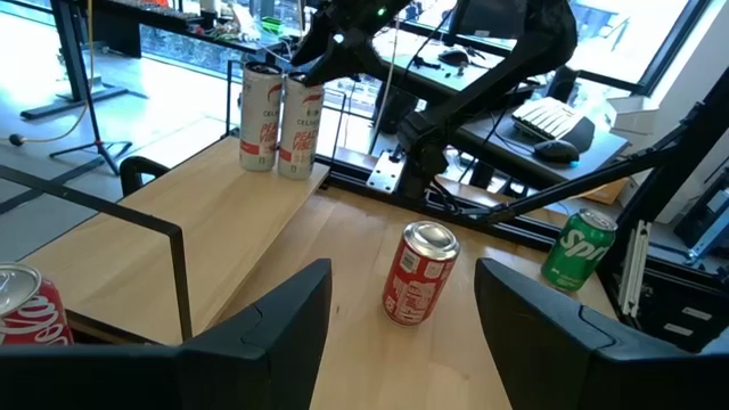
The spot at pixel column 177, row 115 appears at a camera distance of 2.82 meters.
In the comparison between the spot at pixel column 205, row 133 and the spot at pixel column 622, row 107, the closer to the camera is the spot at pixel column 205, row 133.
The range from the camera to the spot at pixel column 207, row 108 is 3.04 meters.
